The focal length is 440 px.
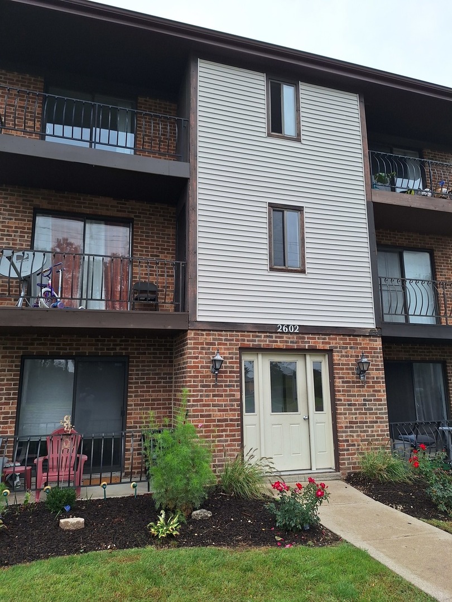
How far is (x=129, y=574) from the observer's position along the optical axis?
3967 millimetres

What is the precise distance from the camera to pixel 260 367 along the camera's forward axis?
8062mm

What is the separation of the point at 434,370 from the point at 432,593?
8148 mm

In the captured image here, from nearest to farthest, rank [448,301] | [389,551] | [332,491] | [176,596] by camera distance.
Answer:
[176,596] < [389,551] < [332,491] < [448,301]

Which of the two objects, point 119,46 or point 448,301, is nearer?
point 119,46

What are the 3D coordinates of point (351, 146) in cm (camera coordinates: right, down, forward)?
(276, -338, 955)

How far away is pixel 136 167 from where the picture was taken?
25.9ft

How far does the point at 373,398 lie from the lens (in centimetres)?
852

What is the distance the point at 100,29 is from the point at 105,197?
303 centimetres

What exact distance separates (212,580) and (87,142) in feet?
26.7

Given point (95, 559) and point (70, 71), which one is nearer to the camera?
point (95, 559)

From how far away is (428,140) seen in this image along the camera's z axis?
1180 cm

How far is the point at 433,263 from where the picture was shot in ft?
37.3

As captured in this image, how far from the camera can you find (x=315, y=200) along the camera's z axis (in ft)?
29.6

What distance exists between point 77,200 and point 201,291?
329cm

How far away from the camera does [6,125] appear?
8508 millimetres

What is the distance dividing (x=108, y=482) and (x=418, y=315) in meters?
7.22

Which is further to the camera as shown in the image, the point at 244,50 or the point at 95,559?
the point at 244,50

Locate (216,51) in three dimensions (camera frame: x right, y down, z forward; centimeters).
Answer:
(-19, -491, 856)

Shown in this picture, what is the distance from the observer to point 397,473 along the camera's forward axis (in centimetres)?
755

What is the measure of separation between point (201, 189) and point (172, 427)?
450 centimetres

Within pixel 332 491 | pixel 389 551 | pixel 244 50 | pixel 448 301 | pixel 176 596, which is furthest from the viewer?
pixel 448 301

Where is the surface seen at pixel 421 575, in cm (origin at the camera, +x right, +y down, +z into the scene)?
(187, 263, 417)
